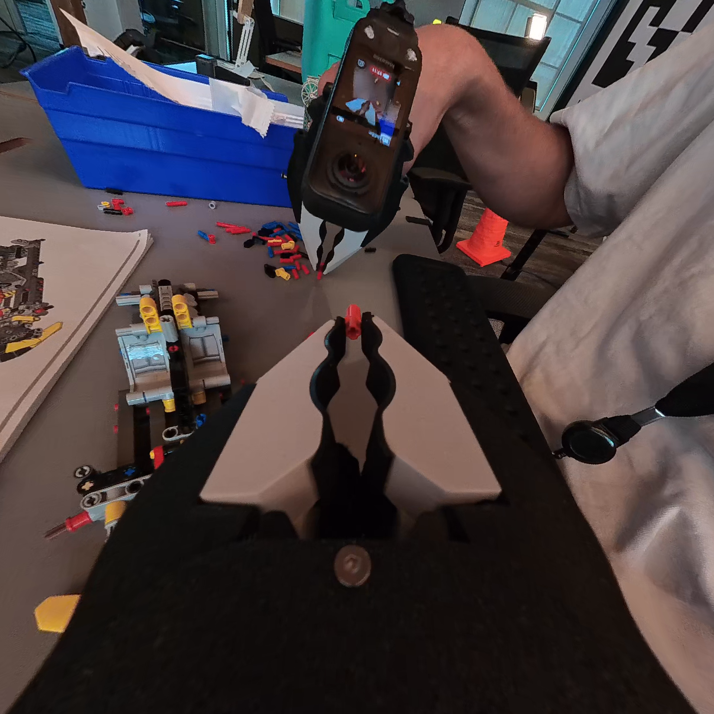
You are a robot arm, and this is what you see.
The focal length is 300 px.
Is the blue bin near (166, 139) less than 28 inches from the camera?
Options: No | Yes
Yes
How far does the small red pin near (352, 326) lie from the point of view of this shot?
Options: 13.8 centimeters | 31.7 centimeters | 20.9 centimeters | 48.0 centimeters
13.8 centimeters
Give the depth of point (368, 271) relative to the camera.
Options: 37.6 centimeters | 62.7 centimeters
37.6 centimeters
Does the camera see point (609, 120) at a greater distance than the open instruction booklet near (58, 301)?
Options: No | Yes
Yes
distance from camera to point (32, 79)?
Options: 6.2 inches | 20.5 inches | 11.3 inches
11.3 inches
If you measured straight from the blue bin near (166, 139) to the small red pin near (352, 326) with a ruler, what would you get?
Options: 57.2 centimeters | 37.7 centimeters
37.7 centimeters
